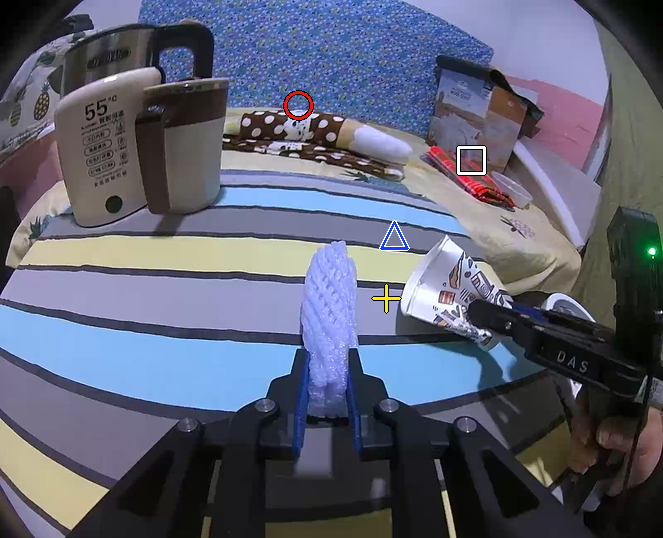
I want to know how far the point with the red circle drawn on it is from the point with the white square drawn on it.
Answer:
87.9 centimetres
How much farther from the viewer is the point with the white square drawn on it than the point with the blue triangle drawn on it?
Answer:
68.6 centimetres
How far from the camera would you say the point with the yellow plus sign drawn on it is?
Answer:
19.5 centimetres
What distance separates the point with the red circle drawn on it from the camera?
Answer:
102.0 centimetres
